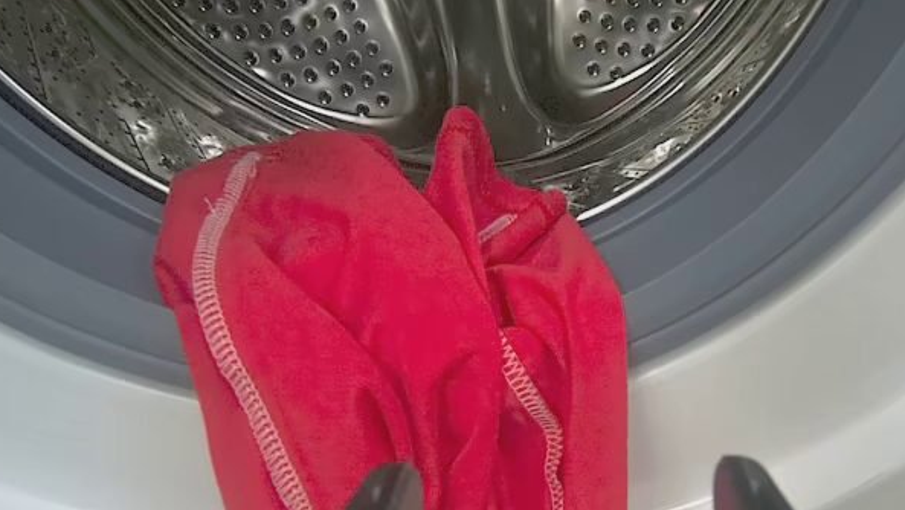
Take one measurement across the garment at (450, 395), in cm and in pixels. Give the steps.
Physical span ≈ 11.1 cm
Edges: (207, 433), (625, 368)
Span in pixels = √((625 − 207)² + (433 − 368)²) = 423 px
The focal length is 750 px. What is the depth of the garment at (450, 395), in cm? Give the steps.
Distance = focal length × physical span / span in pixels = 750 × 11.1 / 423 = 19.7 cm
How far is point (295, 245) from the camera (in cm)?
20.1
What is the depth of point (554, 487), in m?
0.217
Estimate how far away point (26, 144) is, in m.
0.223
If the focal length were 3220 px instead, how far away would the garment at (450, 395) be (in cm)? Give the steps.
Distance = focal length × physical span / span in pixels = 3220 × 11.1 / 423 = 84.5 cm
